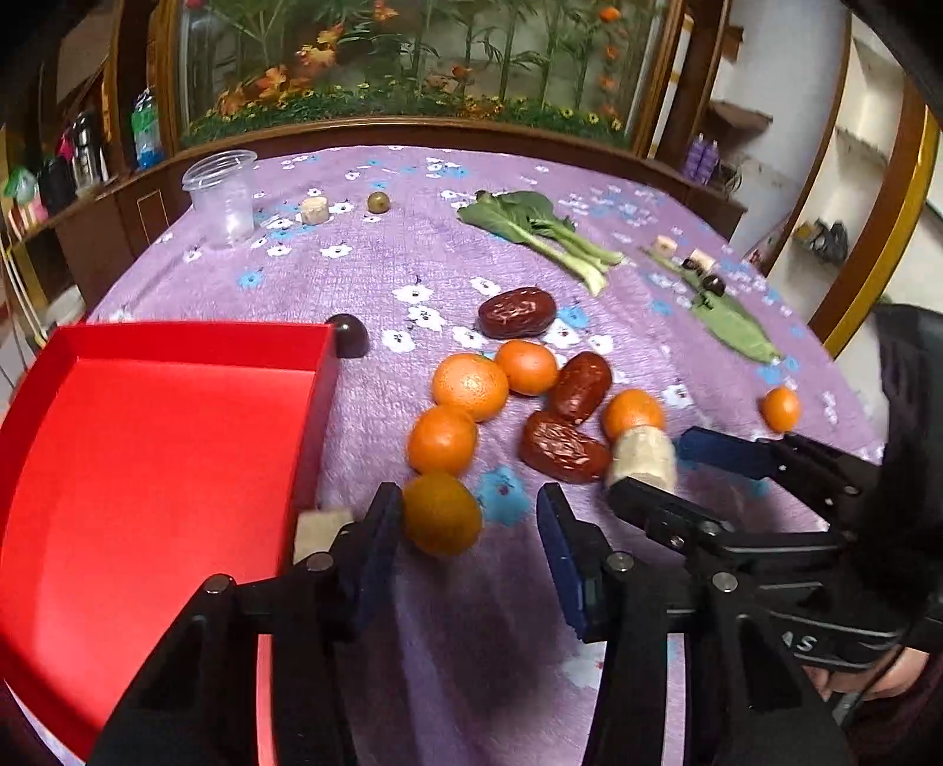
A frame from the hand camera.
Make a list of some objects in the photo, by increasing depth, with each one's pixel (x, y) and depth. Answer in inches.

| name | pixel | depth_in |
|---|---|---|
| orange fruit | [441, 517] | 4.7 |
| orange fruit | [443, 438] | 5.5 |
| red date | [551, 446] | 6.1 |
| orange fruit | [475, 384] | 6.4 |
| orange fruit | [629, 409] | 6.7 |
| orange fruit | [530, 368] | 7.0 |
| red date | [584, 382] | 7.0 |
| dark brown round fruit | [352, 340] | 7.4 |
| red date | [521, 312] | 8.3 |
| clear plastic cup | [221, 187] | 8.9 |
| green leaf | [735, 328] | 11.0 |
| beige cylindrical piece | [315, 210] | 11.5 |
| green leafy vegetable | [511, 223] | 12.2 |
| dark brown round fruit | [714, 284] | 12.4 |
| dark brown round fruit | [378, 202] | 12.6 |
| purple bottle | [709, 159] | 39.5 |
| purple bottle | [697, 147] | 39.6 |

